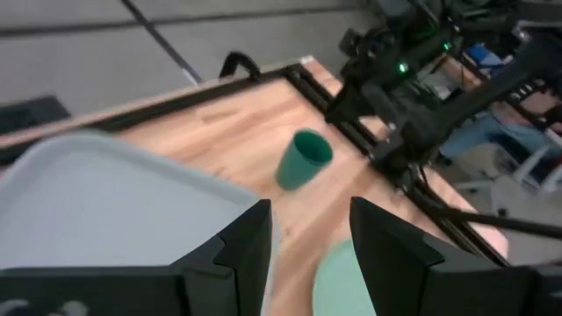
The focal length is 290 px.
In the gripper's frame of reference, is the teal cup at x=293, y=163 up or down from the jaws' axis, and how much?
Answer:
11.1 centimeters down.
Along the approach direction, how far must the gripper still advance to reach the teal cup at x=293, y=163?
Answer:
About 34.9 centimeters.
